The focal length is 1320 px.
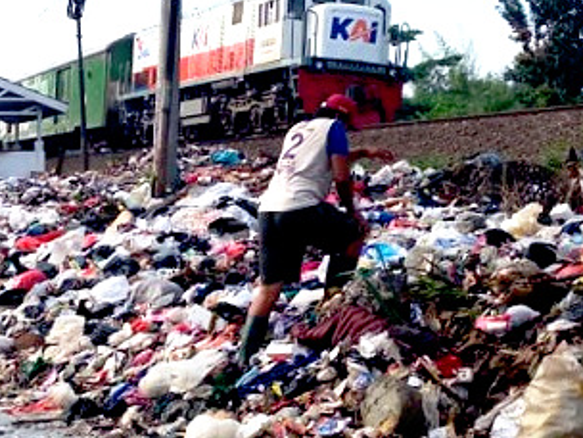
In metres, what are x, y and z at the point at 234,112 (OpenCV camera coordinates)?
(-1.12, -2.10, 26.11)

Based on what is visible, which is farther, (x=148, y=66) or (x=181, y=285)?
(x=148, y=66)

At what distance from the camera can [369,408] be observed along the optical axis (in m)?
5.83

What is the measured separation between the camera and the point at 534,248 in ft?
26.3

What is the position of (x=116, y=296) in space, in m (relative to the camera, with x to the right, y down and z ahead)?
(-1.29, 0.57, 9.71)

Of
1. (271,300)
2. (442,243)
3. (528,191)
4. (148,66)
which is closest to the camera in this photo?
(271,300)

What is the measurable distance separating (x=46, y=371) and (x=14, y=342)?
3.10ft

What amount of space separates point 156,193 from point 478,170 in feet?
11.7

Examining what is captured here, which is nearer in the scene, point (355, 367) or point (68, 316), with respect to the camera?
point (355, 367)

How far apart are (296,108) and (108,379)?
629 inches

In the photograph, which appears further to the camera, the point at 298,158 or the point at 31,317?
the point at 31,317

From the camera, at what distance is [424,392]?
5837mm

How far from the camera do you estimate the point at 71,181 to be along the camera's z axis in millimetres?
20685

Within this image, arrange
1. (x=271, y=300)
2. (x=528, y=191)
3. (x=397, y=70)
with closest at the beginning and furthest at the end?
(x=271, y=300) < (x=528, y=191) < (x=397, y=70)

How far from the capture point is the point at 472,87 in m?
45.6

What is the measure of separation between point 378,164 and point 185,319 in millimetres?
9052

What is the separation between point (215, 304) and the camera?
861 centimetres

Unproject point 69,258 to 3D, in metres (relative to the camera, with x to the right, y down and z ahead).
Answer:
(-1.97, 0.35, 11.74)

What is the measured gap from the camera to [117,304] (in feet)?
31.6

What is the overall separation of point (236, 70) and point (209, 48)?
195 centimetres

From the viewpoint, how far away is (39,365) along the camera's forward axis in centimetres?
855

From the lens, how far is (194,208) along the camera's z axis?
12497 mm

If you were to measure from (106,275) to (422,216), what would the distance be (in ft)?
9.36
